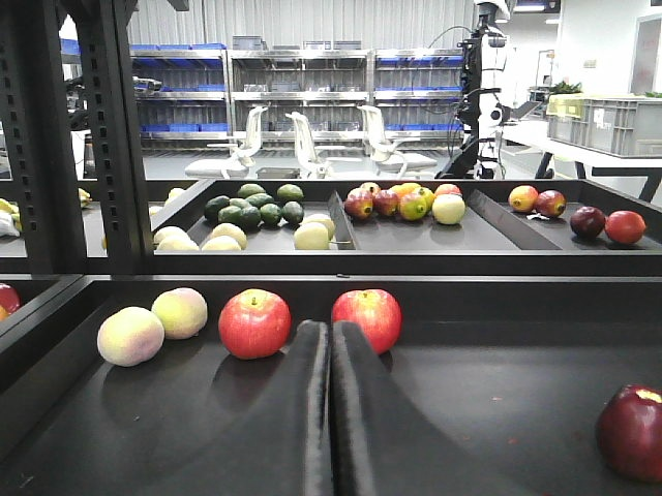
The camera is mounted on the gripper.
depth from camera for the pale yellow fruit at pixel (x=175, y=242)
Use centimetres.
96.8cm
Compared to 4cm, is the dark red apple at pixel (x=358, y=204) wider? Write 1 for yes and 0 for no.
1
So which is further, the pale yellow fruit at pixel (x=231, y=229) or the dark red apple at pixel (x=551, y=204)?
the dark red apple
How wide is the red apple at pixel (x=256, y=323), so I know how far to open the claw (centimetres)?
9.6cm
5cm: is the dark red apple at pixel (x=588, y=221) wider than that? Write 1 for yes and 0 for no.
1
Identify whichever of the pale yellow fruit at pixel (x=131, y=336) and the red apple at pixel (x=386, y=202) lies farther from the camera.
the red apple
